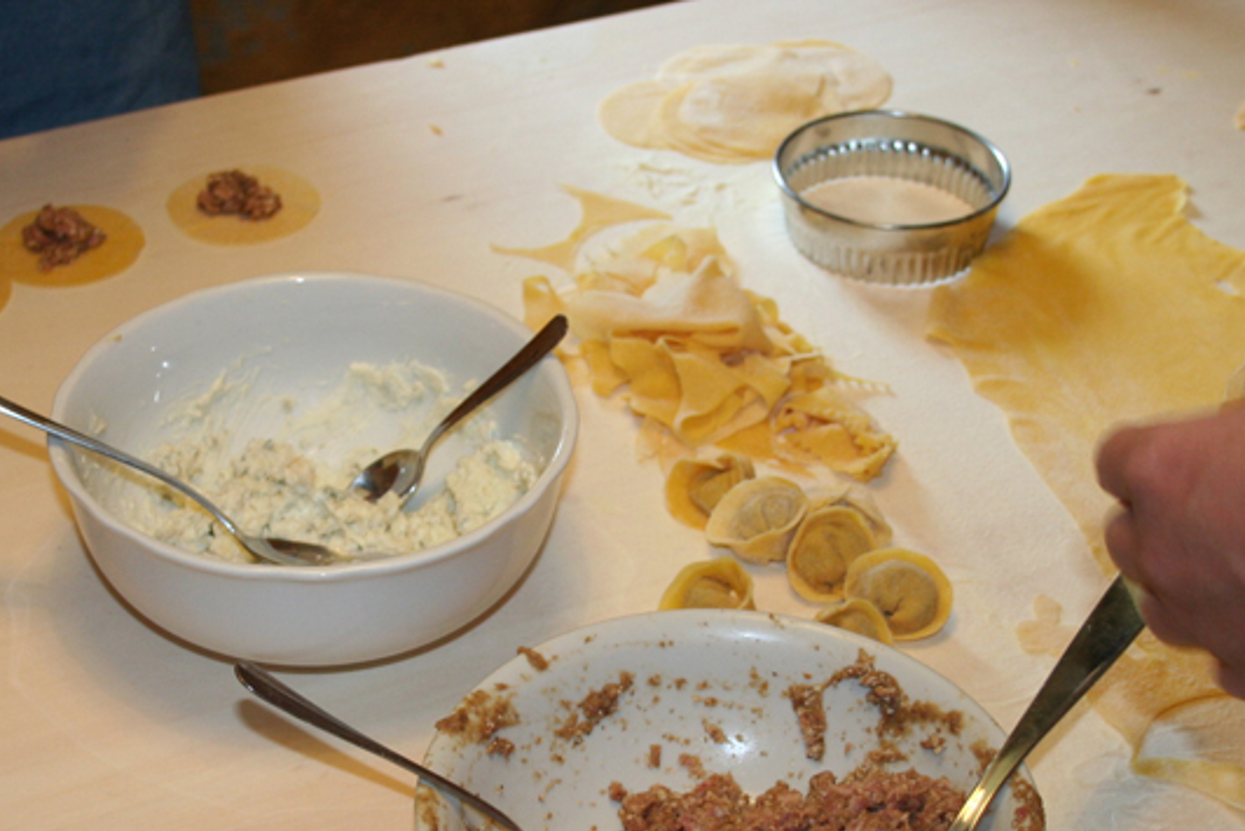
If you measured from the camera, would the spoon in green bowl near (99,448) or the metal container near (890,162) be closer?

spoon in green bowl

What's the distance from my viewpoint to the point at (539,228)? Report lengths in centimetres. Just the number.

91.0

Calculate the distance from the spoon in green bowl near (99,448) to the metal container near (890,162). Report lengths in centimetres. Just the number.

48.7

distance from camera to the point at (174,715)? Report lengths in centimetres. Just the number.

64.9

